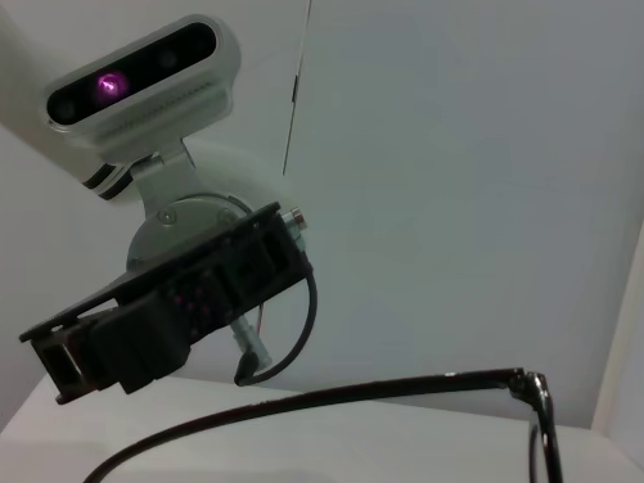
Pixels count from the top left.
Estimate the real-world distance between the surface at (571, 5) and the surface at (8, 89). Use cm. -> 59.7 cm
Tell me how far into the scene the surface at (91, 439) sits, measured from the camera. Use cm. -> 68.5 cm
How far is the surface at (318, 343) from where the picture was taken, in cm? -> 86.6 cm
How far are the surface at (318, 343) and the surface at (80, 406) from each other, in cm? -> 25.7 cm
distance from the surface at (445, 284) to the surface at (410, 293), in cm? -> 4.0 cm
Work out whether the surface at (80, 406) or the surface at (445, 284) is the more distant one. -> the surface at (445, 284)
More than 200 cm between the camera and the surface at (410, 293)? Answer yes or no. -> no
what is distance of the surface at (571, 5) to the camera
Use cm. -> 79.5 cm
